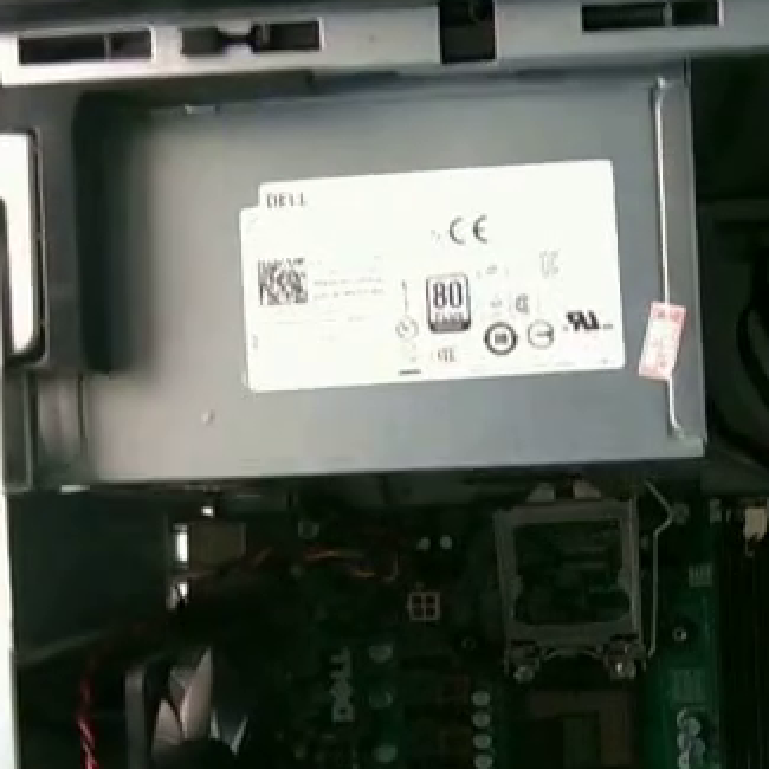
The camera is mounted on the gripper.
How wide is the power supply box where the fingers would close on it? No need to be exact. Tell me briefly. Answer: The width of the power supply box is 3 inches.
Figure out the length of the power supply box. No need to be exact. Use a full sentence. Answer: The span of the power supply box along its longest direction is 5 inches.
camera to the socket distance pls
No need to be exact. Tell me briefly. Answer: Measured from the camera, the socket is 13 inches away.
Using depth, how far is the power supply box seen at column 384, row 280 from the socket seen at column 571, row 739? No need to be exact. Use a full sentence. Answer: The power supply box and the socket are 8 inches apart.
